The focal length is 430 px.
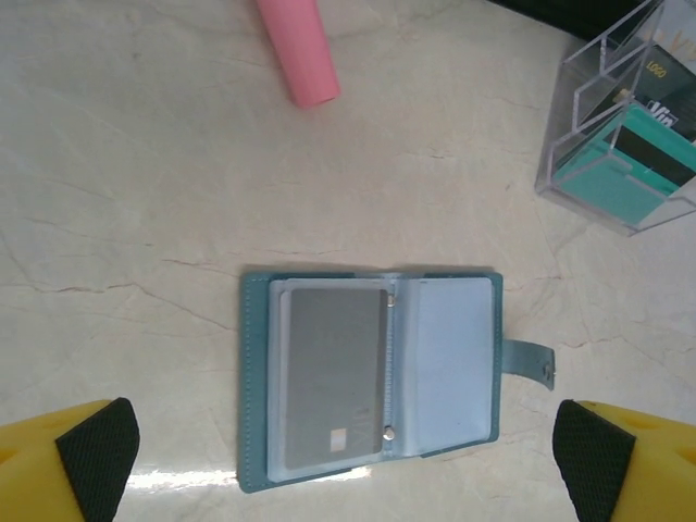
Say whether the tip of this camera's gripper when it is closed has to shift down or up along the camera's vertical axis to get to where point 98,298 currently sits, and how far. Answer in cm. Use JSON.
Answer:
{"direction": "up", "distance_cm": 2.0}

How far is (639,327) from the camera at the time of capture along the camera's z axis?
1.084 ft

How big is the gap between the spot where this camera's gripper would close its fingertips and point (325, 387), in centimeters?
11.9

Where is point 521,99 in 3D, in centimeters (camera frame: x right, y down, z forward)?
(11.6, -10.5, 27.3)

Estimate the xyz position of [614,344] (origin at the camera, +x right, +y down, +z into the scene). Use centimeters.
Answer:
(20.5, 6.1, 31.8)

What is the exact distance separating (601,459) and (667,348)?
349mm

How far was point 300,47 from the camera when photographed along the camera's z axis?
189 mm

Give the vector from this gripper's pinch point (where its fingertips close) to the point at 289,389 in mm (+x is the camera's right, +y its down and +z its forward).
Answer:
(-25, 25, 108)

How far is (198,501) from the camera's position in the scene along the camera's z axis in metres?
0.194

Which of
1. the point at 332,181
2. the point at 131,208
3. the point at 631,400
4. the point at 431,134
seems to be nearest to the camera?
the point at 131,208

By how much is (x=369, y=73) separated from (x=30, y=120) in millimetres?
156

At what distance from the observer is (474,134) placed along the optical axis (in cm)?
25.8

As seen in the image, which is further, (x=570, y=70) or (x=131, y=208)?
(x=570, y=70)

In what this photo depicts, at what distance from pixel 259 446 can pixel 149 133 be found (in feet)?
0.492

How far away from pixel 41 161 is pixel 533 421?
1.016ft

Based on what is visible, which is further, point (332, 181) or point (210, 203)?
point (332, 181)

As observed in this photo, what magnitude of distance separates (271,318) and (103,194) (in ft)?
0.290

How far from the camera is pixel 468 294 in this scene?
24.6cm

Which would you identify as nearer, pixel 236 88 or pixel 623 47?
pixel 236 88

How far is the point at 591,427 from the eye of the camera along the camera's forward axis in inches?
3.15

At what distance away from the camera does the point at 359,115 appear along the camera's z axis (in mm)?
225

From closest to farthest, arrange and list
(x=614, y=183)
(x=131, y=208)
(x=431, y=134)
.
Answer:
(x=131, y=208) → (x=431, y=134) → (x=614, y=183)

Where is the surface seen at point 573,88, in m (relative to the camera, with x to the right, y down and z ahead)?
(0.160, -0.120, 0.292)

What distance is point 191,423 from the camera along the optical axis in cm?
19.3

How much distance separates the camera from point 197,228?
19.2 centimetres

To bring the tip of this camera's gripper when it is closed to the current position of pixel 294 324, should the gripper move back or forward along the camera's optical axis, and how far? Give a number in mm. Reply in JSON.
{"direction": "forward", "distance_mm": 108}

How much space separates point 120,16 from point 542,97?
249 mm
